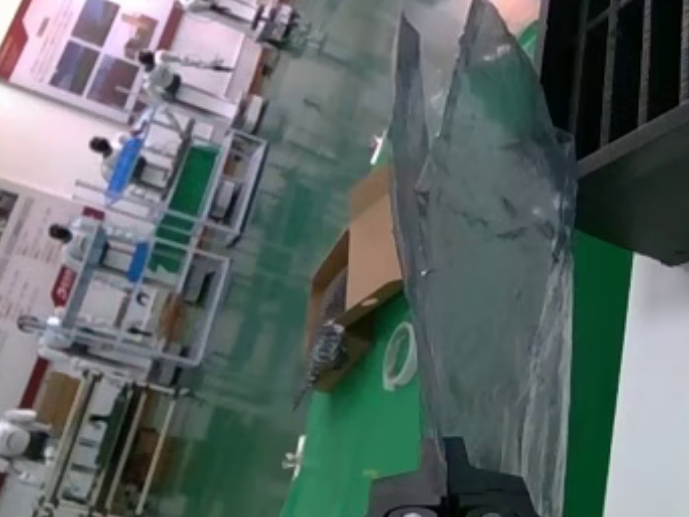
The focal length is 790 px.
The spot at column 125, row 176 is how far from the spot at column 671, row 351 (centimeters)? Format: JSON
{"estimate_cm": 612.6}
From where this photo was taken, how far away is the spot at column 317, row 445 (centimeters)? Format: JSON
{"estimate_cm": 132.6}
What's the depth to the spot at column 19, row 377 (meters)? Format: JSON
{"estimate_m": 7.373}
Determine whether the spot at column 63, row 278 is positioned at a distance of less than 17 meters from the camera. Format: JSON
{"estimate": true}
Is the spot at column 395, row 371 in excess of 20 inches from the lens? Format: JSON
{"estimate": true}
